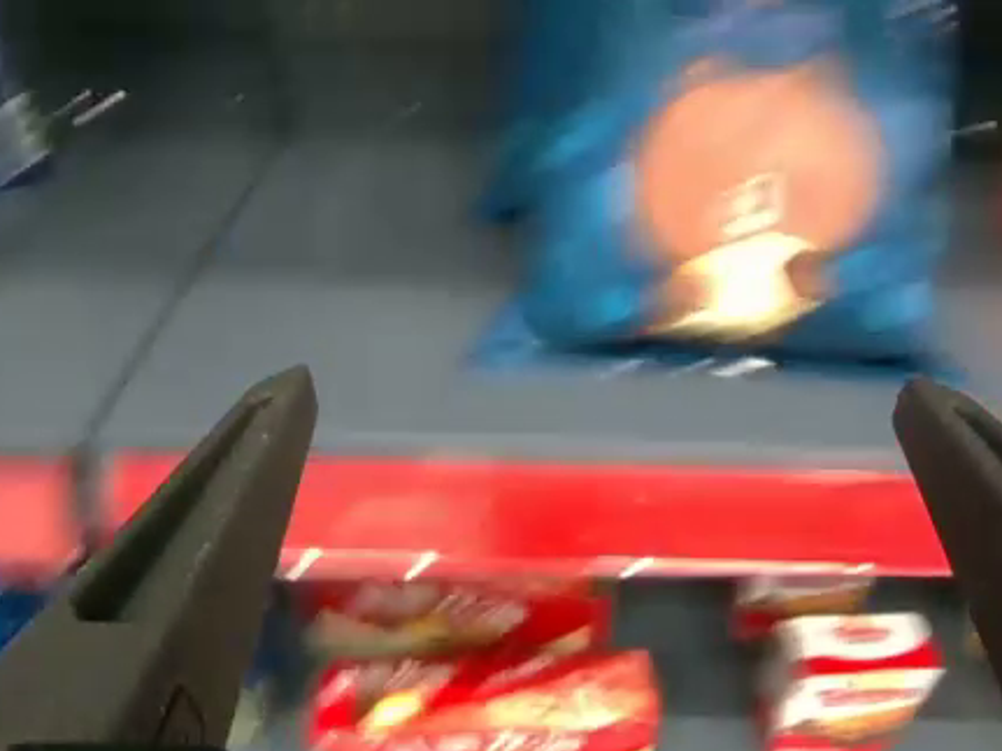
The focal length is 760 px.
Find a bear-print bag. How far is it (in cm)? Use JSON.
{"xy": [738, 231], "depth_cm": 27.1}
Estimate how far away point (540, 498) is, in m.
0.28
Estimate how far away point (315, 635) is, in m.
0.61
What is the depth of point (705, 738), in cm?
62.0
